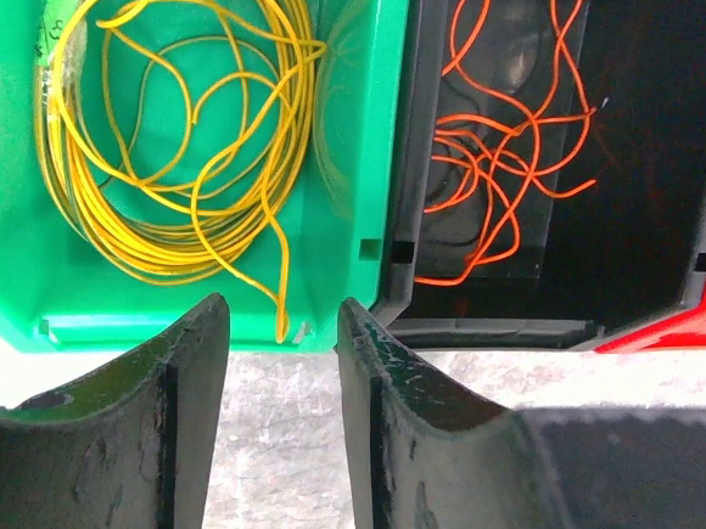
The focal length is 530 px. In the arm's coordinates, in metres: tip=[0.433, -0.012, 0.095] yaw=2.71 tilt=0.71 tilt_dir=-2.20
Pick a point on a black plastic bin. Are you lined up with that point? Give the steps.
Black plastic bin: at (604, 273)
Spot straight below the gripper: (260, 248)
Offset right in the picture ≈ 0.142 m
Offset up in the picture ≈ -0.008 m
Picture right, in the arm's axes = (cos(yaw), sin(yaw)) = (cos(2.71), sin(2.71)) = (-0.908, 0.418)
Picture up, in the arm's axes = (-sin(yaw), cos(yaw)) = (-0.418, -0.908)
Move = offset right × picture right + offset up × picture up = 0.142 × (-0.908, 0.418) + (-0.008) × (-0.418, -0.908) = (-0.126, 0.067) m
Goal = tip + move = (0.433, -0.012) + (-0.126, 0.067) = (0.307, 0.055) m
Distance to move = √((-0.126)² + 0.067²) = 0.143 m
Lined up (within 0.02 m)? 0.143 ≥ 0.02, so no
